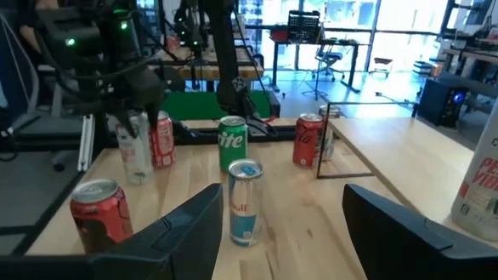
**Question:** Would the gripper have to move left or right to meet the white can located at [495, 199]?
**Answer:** right

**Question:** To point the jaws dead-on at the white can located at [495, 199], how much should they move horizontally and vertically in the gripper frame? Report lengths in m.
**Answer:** right by 0.203 meters / down by 0.075 meters

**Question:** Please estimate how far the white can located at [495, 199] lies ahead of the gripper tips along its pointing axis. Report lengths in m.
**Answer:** 0.127 meters

